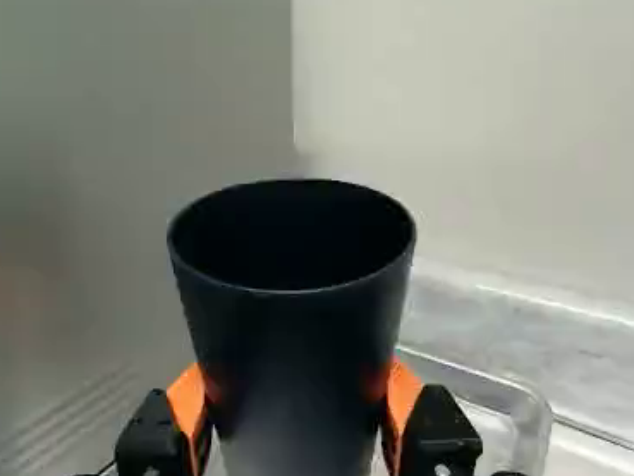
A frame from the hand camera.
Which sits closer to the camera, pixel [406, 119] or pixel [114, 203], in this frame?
That's pixel [114, 203].
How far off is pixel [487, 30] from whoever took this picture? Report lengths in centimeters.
That's 33.1 centimeters.
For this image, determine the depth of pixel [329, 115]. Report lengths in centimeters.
Depth: 41.4 centimeters.
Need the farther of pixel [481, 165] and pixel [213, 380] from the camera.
Looks like pixel [481, 165].
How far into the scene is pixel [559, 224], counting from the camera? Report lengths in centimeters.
33.9 centimeters or so.
